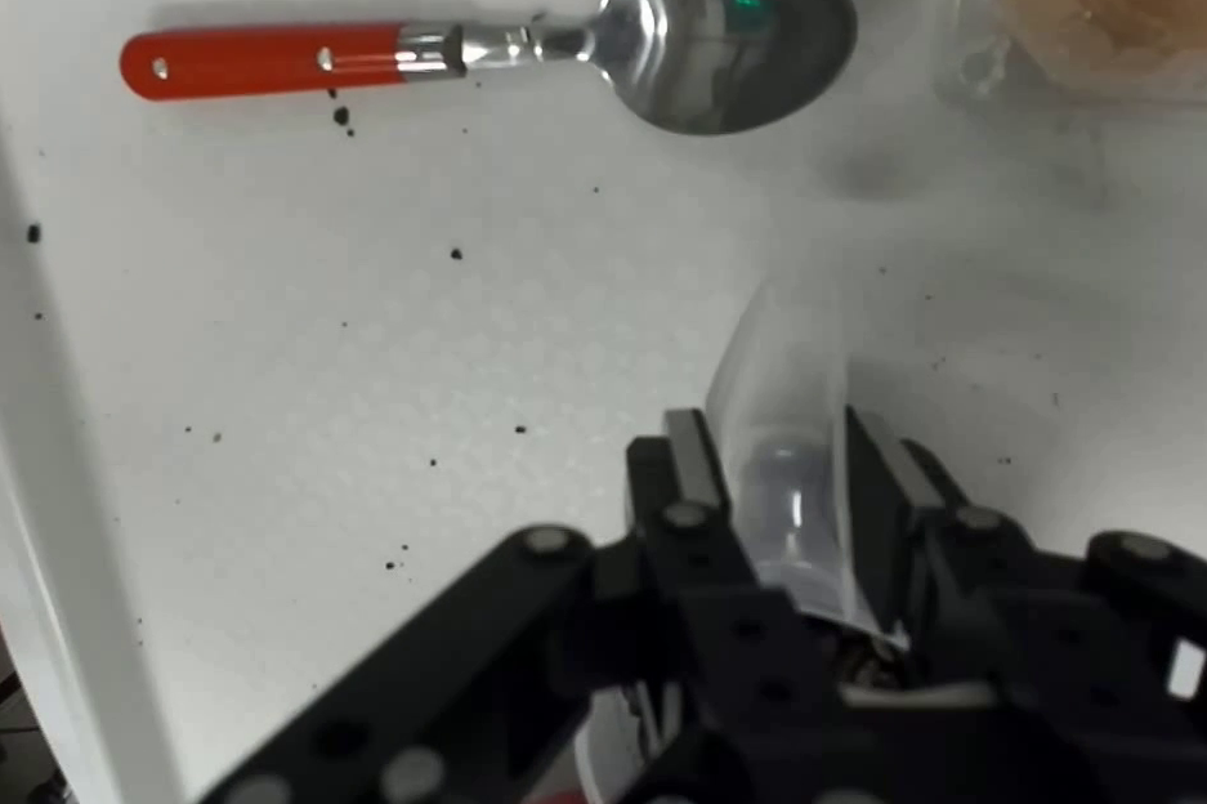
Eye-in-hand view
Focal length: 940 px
Judging by the image, how wide do you think the handle at (x=289, y=58) is? Measure in inches. Answer: Around 0.6 inches across.
Which of the spoon and the handle at (x=289, y=58) is at the front, depth-wise? Answer: The closer one is the spoon.
